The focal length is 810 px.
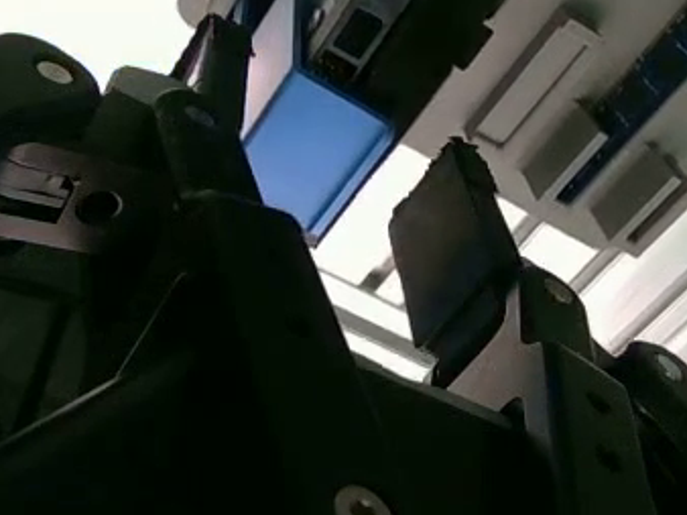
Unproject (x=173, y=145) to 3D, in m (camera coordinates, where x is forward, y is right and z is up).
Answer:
(0.102, -0.022, 0.014)

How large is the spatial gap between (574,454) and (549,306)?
0.036 metres

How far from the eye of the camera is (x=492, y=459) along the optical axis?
90 millimetres

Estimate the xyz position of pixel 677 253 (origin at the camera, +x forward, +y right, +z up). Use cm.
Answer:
(36.4, 14.5, 0.3)

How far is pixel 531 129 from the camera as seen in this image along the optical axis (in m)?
0.306

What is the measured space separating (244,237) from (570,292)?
0.059 meters

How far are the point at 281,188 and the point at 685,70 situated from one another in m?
0.189

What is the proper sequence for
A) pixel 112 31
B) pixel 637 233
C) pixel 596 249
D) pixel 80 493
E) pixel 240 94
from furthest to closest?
1. pixel 596 249
2. pixel 637 233
3. pixel 112 31
4. pixel 240 94
5. pixel 80 493

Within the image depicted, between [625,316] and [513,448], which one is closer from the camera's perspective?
[513,448]

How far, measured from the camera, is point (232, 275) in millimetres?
81

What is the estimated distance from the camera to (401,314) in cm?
37.7

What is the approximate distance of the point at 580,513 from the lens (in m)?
0.079

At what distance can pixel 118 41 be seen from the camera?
0.954 feet

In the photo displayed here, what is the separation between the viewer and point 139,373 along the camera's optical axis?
3.13 inches

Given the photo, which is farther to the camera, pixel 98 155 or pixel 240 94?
pixel 240 94

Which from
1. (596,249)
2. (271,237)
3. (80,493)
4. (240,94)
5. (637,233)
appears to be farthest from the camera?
(596,249)

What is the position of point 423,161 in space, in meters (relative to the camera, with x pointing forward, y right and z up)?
(0.327, 0.032, 0.039)

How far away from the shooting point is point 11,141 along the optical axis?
0.089m

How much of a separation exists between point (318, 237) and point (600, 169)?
0.177m

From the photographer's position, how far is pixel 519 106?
298 mm

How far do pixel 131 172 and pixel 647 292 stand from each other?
322 mm

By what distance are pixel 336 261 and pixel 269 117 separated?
222 millimetres

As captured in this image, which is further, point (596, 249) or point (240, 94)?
point (596, 249)
